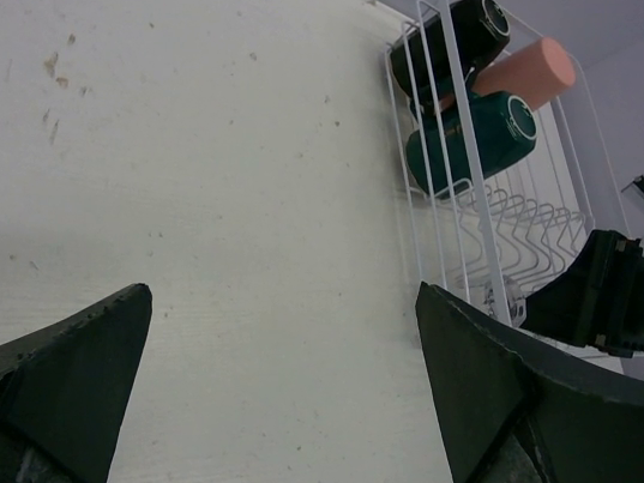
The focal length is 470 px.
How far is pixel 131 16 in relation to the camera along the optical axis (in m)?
0.371

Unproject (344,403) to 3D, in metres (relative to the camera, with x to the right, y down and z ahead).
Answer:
(0.019, 0.137, 0.398)

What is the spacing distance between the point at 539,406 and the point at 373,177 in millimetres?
434

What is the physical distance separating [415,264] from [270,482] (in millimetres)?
263

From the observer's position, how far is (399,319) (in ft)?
1.530

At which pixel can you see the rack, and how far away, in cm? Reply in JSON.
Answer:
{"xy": [489, 246], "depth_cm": 39.7}

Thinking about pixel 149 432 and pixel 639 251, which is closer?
pixel 149 432

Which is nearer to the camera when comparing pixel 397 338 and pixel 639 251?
pixel 639 251

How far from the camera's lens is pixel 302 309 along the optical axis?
15.61 inches

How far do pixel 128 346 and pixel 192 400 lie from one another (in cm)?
21.1

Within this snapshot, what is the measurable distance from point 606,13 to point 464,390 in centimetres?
81.1

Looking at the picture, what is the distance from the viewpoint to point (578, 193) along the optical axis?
32.65 inches

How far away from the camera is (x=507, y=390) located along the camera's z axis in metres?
0.087

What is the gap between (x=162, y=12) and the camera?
39.0 cm

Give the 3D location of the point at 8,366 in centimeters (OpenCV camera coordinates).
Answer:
(-5.6, 2.2, 8.0)

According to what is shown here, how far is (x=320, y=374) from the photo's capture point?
1.281ft

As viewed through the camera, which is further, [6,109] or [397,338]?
[397,338]

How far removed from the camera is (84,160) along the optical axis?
1.041 feet
